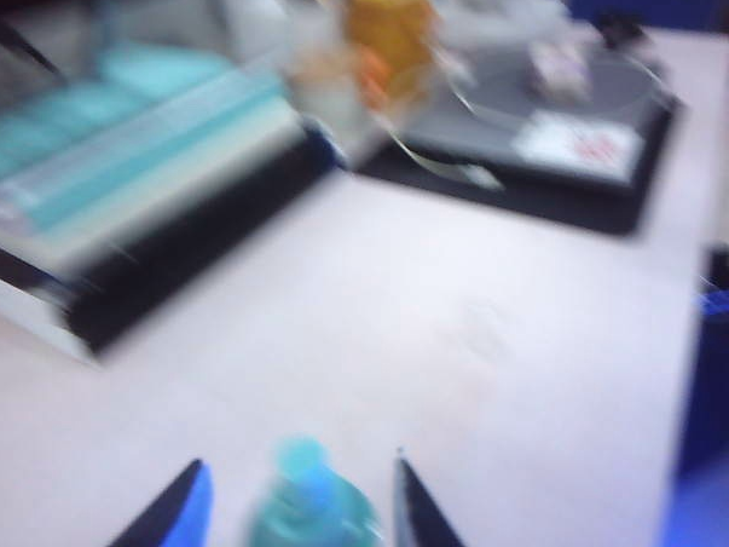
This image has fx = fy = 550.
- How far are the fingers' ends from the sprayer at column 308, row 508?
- 7.2 centimetres
